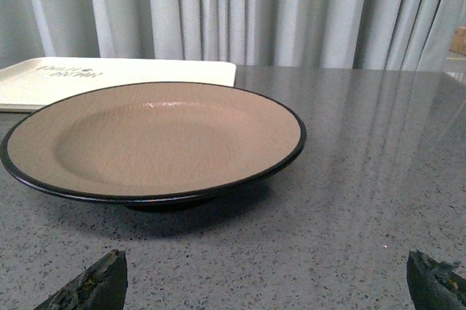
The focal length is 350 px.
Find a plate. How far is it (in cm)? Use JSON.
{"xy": [154, 137], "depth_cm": 31.3}
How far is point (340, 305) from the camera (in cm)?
17.9
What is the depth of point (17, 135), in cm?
24.0
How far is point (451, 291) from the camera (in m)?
0.081
